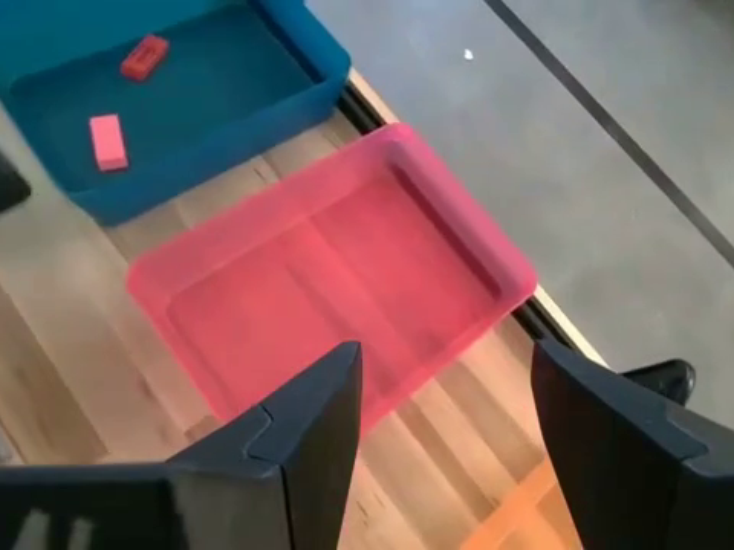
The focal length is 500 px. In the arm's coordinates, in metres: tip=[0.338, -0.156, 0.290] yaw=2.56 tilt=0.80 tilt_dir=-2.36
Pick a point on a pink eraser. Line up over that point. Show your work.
Pink eraser: pixel (107, 132)
Spot straight below the gripper: (341, 456)
Gap right in the image ~ -0.214 m
Gap up in the image ~ 0.252 m
Image right, in the arm's axes = (cos(yaw), sin(yaw)) = (cos(2.56), sin(2.56)) = (-0.836, 0.549)
Image up, in the arm's axes = (-sin(yaw), cos(yaw)) = (-0.549, -0.836)
Move = gap right * image right + gap up * image up = -0.214 * (-0.836, 0.549) + 0.252 * (-0.549, -0.836) = (0.041, -0.328) m
Goal = tip + move = (0.338, -0.156) + (0.041, -0.328) = (0.379, -0.484) m
Length of the move = sqrt(0.041**2 + (-0.328)**2) = 0.331 m
Lined up to begin with (within 0.02 m)? 0.331 >= 0.02, so no
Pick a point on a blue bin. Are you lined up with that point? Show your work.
Blue bin: pixel (242, 86)
Spot straight below the gripper: (341, 456)
Gap right in the image ~ -0.114 m
Gap up in the image ~ 0.331 m
Image right, in the arm's axes = (cos(yaw), sin(yaw)) = (cos(2.56), sin(2.56)) = (-0.836, 0.549)
Image up, in the arm's axes = (-sin(yaw), cos(yaw)) = (-0.549, -0.836)
Move = gap right * image right + gap up * image up = -0.114 * (-0.836, 0.549) + 0.331 * (-0.549, -0.836) = (-0.086, -0.339) m
Goal = tip + move = (0.338, -0.156) + (-0.086, -0.339) = (0.252, -0.495) m
Length of the move = sqrt((-0.086)**2 + (-0.339)**2) = 0.350 m
Lined up (within 0.02 m)? 0.350 >= 0.02, so no
